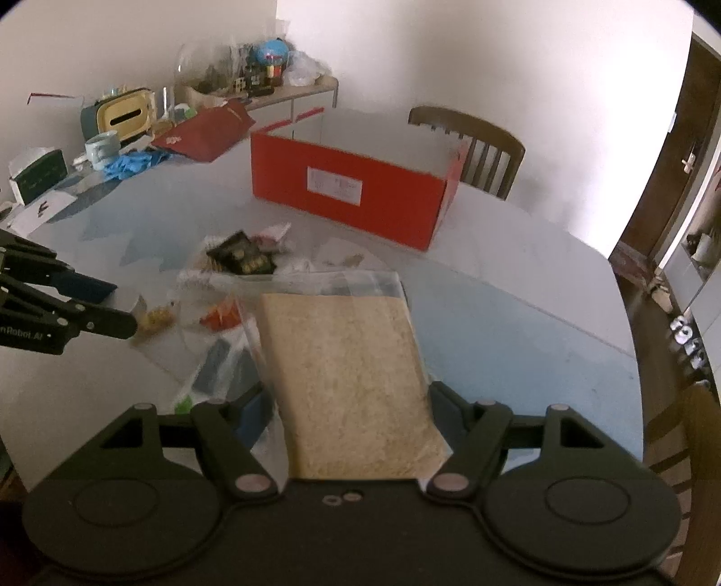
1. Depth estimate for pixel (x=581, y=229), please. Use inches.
41.6
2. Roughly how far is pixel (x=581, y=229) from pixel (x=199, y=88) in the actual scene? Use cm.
145.0
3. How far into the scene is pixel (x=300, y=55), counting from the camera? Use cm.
106.8
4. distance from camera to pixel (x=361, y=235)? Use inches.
16.9
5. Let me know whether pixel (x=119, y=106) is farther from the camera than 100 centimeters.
No
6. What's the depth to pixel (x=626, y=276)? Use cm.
186.7
